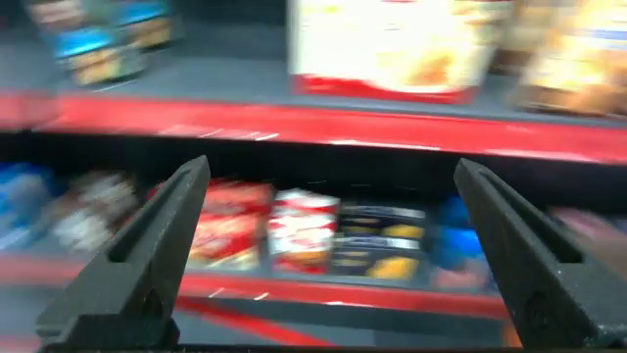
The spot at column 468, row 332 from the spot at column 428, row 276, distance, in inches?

approx. 17.3 inches

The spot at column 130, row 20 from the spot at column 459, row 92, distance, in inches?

approx. 18.1 inches

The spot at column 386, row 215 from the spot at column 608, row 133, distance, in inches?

approx. 17.3 inches

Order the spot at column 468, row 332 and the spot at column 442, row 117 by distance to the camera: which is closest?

the spot at column 442, row 117

